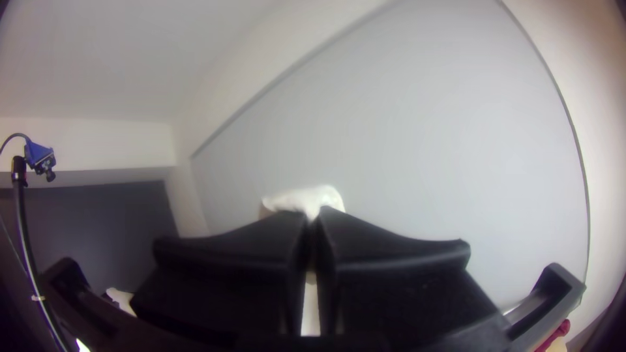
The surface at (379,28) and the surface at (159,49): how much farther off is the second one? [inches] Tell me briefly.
by 6.8 inches
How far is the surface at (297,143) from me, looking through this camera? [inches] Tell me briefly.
Somewhere near 34.5 inches.
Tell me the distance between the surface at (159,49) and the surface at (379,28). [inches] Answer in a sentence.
It's about 41.0 inches.
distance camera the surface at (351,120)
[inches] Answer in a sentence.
It's about 30.0 inches away.
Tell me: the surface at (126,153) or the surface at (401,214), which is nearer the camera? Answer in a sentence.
The surface at (401,214) is closer to the camera.
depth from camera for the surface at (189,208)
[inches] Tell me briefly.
55.0 inches from the camera.
